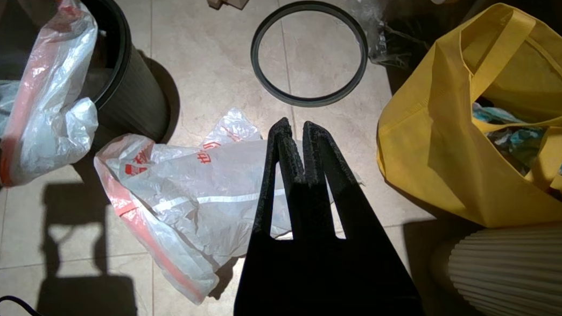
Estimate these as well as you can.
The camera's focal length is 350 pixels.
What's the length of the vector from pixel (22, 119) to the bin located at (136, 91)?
Roughly 16.4 centimetres.
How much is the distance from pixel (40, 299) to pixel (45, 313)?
About 2.8 centimetres, straight-line.
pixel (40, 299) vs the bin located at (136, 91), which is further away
Pixel (40, 299) lies farther out.
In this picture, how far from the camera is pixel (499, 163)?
Somewhere near 39.1 centimetres.
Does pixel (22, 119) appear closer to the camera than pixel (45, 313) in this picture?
yes
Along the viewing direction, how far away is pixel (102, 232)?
Maybe 66.7 centimetres.
